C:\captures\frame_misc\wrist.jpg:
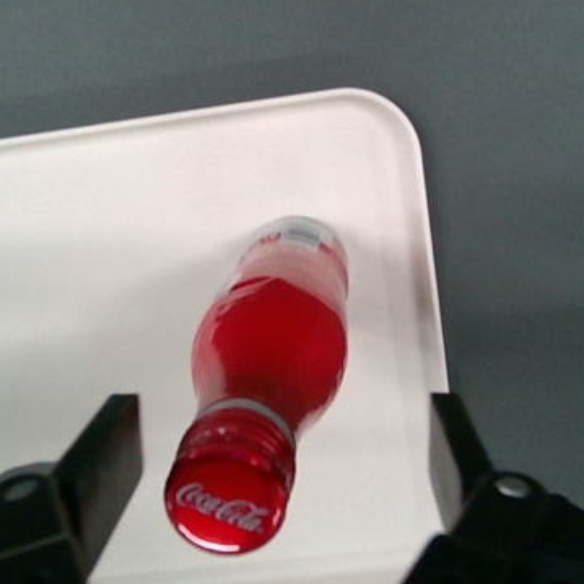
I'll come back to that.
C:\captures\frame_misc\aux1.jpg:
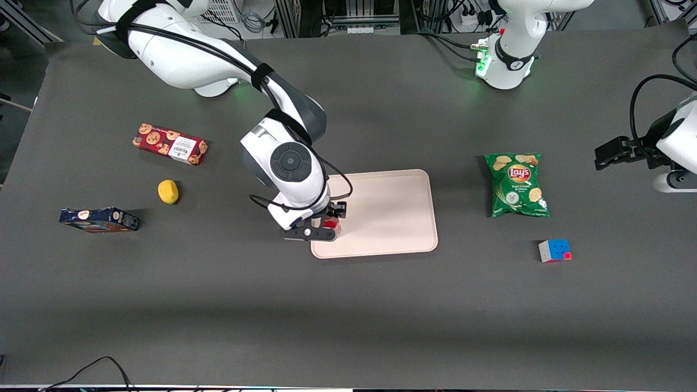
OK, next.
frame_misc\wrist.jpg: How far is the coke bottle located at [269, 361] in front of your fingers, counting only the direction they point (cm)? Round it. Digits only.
2
